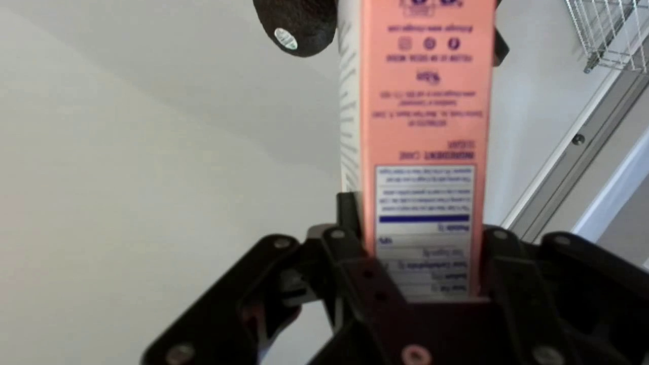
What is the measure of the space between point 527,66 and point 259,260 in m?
1.128

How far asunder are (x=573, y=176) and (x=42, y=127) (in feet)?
7.593

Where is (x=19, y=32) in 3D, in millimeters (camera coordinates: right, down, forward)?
(-361, -176, 436)

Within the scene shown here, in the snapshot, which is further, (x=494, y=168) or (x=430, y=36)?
(x=494, y=168)

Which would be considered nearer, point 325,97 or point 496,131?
point 325,97

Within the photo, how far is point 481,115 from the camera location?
0.368 ft

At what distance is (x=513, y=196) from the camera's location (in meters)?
1.393

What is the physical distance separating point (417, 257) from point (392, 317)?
0.144 ft

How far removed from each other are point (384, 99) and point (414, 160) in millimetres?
21

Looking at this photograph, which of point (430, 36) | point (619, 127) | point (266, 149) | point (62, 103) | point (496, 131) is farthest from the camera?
point (619, 127)

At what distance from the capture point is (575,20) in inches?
39.50

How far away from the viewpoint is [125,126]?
543mm

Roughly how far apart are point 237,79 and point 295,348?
2.686 ft

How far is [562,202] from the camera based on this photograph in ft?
6.745

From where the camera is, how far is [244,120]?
63.7 cm

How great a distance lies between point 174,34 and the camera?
1.714 feet

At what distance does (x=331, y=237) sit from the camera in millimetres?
125

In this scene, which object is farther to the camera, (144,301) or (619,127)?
(619,127)

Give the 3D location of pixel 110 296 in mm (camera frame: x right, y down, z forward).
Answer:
(-389, 204, 668)

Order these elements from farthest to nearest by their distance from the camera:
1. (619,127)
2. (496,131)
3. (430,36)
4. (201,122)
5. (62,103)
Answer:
1. (619,127)
2. (496,131)
3. (201,122)
4. (62,103)
5. (430,36)

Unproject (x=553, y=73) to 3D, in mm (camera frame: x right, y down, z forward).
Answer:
(679, -329, 1113)

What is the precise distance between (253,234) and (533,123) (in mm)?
977

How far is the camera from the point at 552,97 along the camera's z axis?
1184mm
